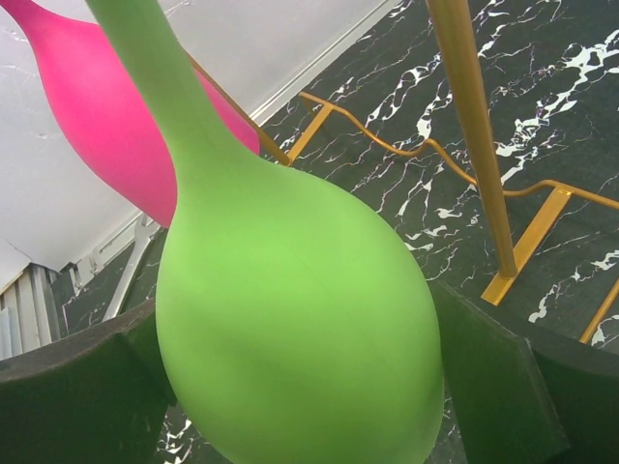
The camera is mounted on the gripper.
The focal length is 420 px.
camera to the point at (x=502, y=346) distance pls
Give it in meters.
Roughly 0.084 meters
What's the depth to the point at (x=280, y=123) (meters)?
Roughly 0.523 meters
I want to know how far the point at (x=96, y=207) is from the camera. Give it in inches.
Roughly 24.2 inches
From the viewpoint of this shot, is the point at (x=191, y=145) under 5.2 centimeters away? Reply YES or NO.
NO
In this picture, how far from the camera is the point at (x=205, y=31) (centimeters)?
Roughly 53.5 centimeters
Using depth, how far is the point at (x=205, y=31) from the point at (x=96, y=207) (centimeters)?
Roughly 29.2 centimeters
